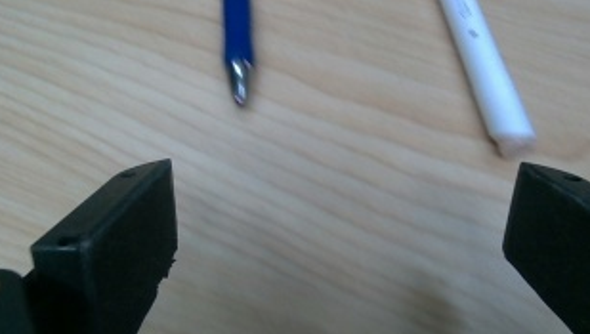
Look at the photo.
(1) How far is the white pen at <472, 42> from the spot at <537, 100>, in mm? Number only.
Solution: 32
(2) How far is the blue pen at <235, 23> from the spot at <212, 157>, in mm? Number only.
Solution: 54
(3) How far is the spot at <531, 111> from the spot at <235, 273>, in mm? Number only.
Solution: 118
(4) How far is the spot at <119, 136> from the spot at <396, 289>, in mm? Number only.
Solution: 102
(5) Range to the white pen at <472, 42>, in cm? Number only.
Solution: 15.2
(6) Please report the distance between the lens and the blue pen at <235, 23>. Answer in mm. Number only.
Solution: 155
